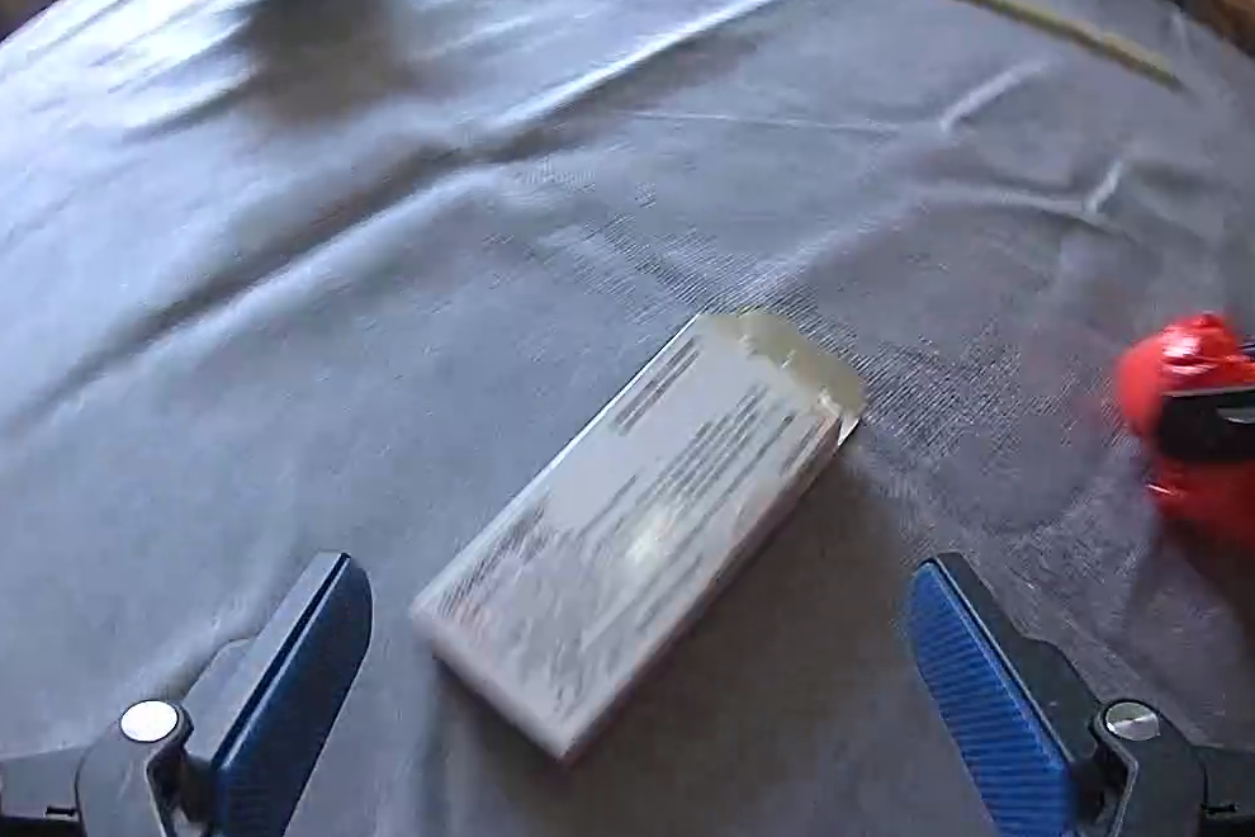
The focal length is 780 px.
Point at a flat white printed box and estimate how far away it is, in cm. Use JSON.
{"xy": [649, 537], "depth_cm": 16.3}
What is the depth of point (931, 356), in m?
0.21
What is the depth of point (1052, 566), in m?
0.17
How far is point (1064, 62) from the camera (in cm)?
32.3
